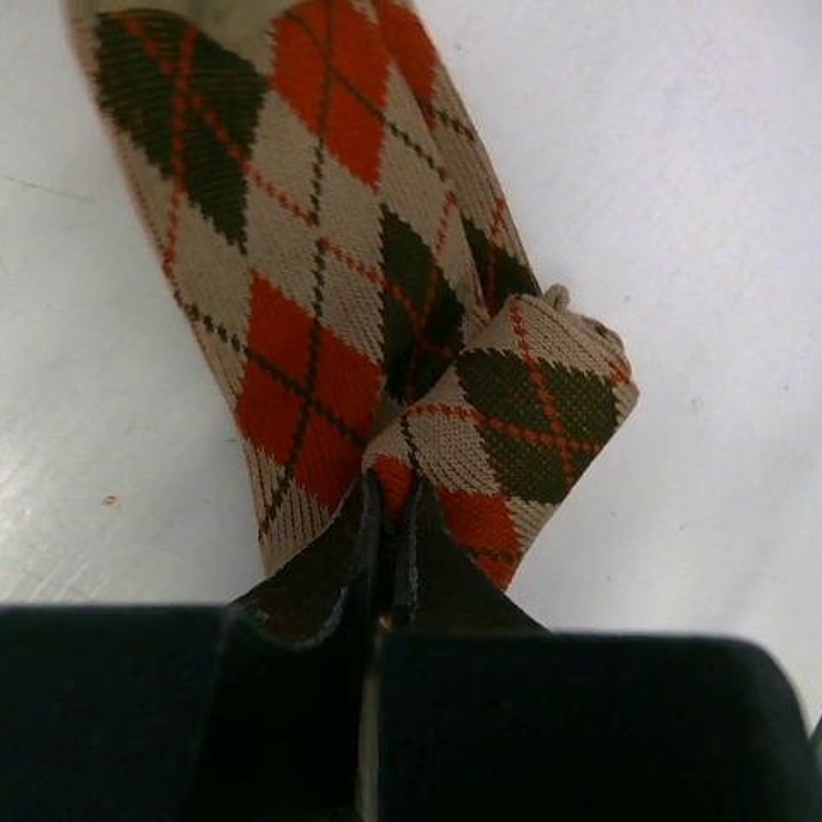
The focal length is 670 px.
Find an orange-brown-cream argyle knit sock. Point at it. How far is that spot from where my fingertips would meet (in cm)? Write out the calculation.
Where the fingertips would meet: pixel (400, 495), depth ≈ 14.9 cm
Orange-brown-cream argyle knit sock: pixel (314, 184), depth ≈ 15.7 cm
Ahead = object depth - fingertip depth = 15.7 - 14.9 = 0.8 cm
Right of the fingertips ≈ -2.1 cm
Down from the fingertips ≈ -7.2 cm
Distance = √(ahead² + right² + down²) = √(0.8² + (-2.1)² + (-7.2)²) = 7.5 cm
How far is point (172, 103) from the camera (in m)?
0.146
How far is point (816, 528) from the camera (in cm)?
23.9
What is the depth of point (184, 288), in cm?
15.1
